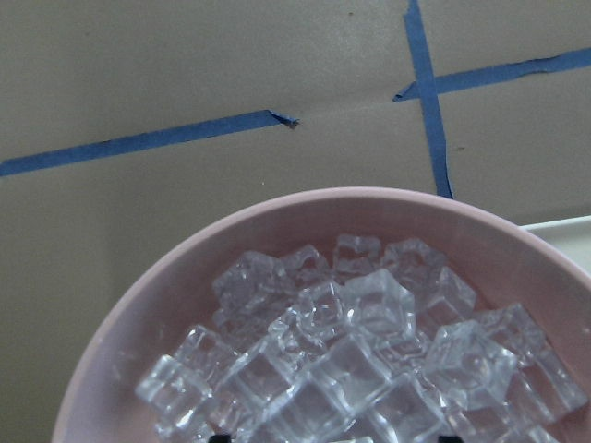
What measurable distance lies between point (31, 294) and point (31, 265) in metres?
0.018

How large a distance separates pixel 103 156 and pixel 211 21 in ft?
0.358

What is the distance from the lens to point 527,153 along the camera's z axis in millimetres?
246

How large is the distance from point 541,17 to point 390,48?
0.296 feet

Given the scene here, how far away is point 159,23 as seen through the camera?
274mm

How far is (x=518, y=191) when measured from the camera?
0.245 metres

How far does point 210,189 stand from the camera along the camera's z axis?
0.858 ft

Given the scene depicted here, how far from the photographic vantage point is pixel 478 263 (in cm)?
19.2

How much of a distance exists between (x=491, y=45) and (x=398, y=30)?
5.6cm

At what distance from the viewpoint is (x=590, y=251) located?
23.3 centimetres

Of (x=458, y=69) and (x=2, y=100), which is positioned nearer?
(x=458, y=69)

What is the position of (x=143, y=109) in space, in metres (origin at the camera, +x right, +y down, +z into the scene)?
(-0.096, -0.070, 0.270)

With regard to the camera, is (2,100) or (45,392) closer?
(45,392)

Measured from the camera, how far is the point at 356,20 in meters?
0.262

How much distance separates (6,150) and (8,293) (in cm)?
9.2

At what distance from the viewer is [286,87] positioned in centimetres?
26.3

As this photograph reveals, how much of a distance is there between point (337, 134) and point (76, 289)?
18.6cm

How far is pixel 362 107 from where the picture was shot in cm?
25.7

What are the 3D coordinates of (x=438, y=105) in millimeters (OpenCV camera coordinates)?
(85, -68, 253)

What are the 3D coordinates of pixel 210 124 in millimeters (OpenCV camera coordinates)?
(-53, -60, 265)
